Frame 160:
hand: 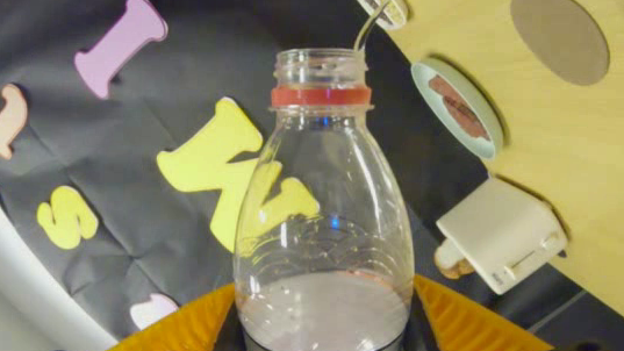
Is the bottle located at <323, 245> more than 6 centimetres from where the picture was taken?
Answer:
yes
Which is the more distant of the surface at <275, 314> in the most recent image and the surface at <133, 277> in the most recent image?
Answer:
the surface at <133, 277> in the most recent image
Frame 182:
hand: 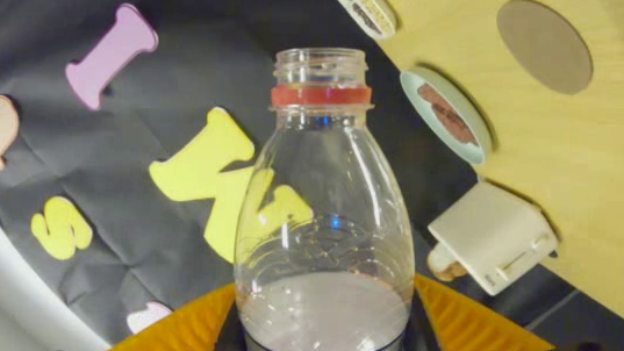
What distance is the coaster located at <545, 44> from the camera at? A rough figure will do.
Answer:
about 25 centimetres
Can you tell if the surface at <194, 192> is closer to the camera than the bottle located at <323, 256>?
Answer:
no
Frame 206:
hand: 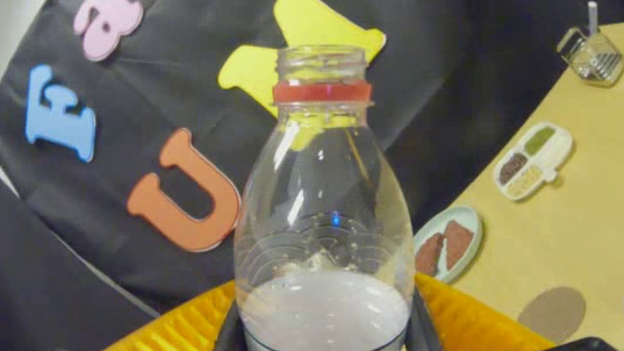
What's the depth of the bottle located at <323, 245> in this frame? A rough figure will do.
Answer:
about 10 centimetres
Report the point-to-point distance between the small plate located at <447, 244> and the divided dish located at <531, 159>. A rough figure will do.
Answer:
about 24 centimetres
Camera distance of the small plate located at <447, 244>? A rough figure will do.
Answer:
about 65 centimetres
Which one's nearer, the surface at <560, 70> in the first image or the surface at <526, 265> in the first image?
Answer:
the surface at <560, 70> in the first image
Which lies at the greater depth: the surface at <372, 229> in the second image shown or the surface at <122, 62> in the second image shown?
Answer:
the surface at <122, 62> in the second image shown
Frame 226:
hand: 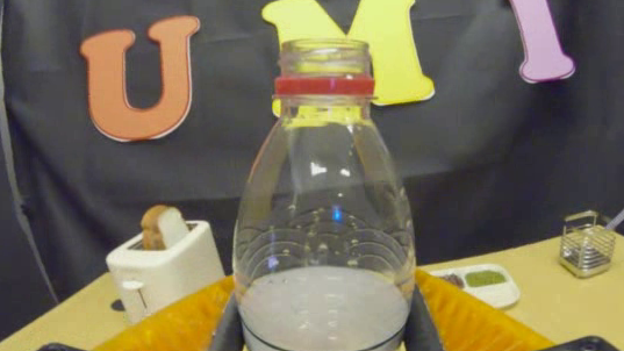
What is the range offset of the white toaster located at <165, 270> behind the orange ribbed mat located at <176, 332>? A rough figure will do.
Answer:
about 41 centimetres
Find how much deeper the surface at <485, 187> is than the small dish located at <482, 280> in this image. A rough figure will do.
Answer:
about 19 centimetres
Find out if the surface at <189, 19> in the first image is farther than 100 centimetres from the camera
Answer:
no
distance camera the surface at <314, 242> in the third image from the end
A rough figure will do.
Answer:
about 10 centimetres
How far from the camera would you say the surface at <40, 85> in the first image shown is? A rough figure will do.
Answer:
about 88 centimetres
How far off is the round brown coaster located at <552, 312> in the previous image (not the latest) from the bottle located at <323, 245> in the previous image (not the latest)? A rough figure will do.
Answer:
about 43 centimetres
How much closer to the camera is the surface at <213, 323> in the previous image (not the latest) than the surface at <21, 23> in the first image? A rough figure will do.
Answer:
72 centimetres
